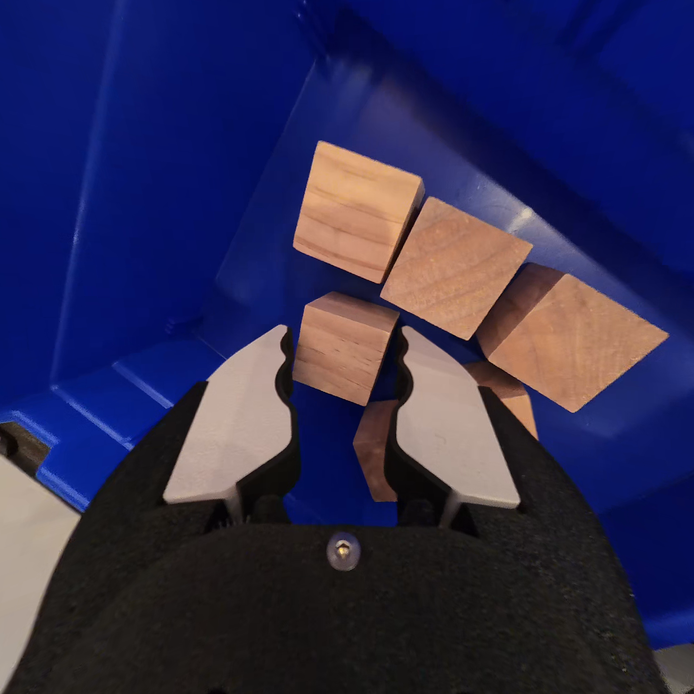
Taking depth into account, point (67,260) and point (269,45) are 4.1 inches apart.
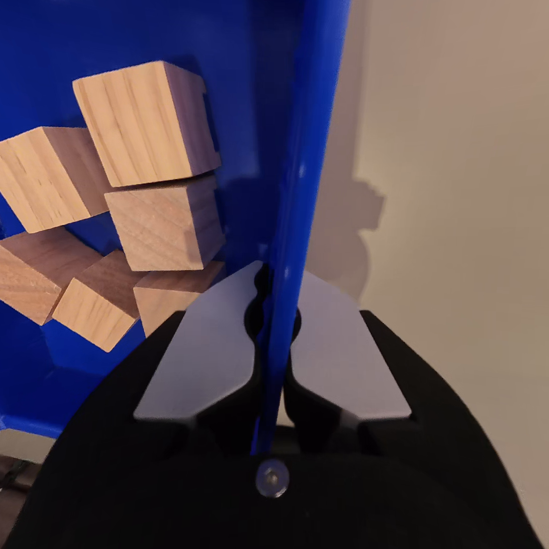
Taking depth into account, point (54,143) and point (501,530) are 6.9 inches apart.
